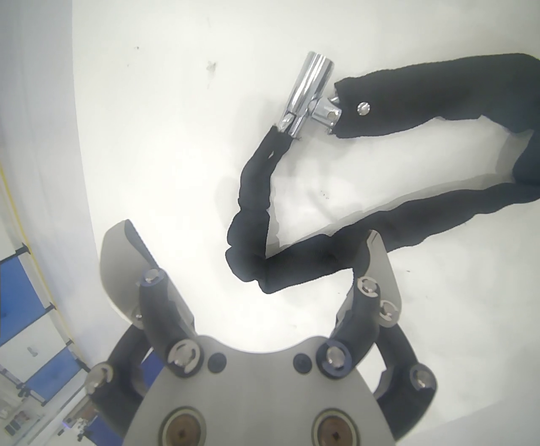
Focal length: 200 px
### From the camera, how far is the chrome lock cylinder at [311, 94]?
5.2 inches.

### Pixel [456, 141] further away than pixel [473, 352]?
No.

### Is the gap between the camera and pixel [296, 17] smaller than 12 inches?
Yes.

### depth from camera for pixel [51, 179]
60.8 inches.

